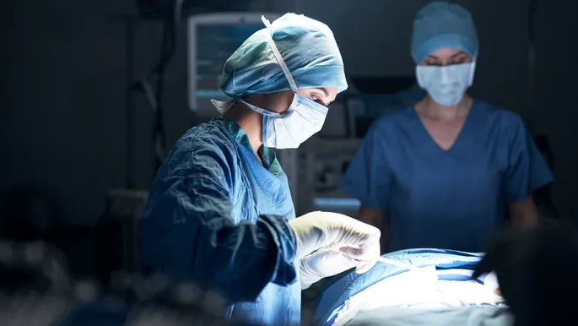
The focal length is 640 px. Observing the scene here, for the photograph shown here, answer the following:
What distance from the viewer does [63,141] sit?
3593 millimetres

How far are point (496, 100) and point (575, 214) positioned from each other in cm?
70

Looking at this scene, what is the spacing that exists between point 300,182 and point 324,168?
4.7 inches

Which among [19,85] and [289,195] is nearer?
[289,195]

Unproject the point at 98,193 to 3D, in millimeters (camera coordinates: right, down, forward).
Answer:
(-1088, 176, 3657)

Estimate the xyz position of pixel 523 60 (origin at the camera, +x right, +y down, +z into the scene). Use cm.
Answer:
(121, -53, 332)

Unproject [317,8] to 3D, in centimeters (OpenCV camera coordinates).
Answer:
(15, -82, 343)

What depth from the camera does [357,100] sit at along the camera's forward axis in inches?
117

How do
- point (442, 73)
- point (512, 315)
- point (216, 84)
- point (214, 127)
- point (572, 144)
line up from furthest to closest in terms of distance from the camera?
point (572, 144) → point (216, 84) → point (442, 73) → point (214, 127) → point (512, 315)

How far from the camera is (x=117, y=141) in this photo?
365 cm

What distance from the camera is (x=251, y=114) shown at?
1245mm

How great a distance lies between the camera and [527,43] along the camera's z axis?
3249 mm

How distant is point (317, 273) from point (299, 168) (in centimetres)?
139

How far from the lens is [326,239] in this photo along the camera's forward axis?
109 centimetres

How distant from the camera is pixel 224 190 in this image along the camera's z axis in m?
1.06

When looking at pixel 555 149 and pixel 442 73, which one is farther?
pixel 555 149

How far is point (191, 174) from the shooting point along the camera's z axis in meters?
1.04

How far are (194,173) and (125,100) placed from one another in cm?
272

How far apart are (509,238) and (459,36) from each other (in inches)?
55.7

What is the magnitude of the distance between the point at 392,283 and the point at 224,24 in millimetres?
1633

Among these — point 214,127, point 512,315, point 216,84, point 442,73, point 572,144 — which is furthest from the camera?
point 572,144

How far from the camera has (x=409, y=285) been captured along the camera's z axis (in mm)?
1412

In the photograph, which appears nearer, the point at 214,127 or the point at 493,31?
the point at 214,127
